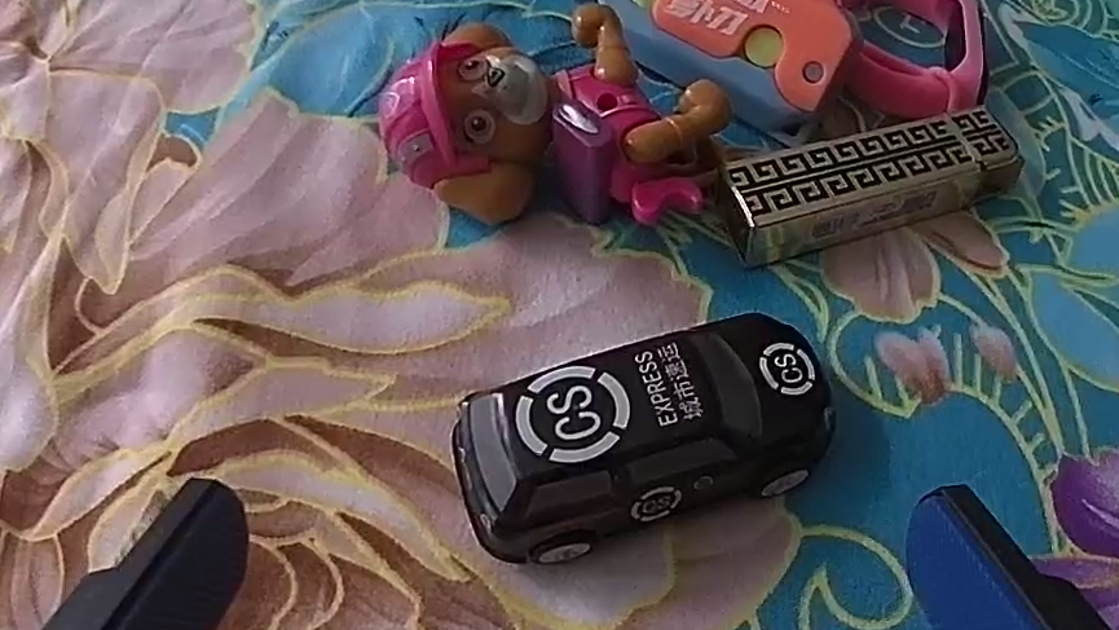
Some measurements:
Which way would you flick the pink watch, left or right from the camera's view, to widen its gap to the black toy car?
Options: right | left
right
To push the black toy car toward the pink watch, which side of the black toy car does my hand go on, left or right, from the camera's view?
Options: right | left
left
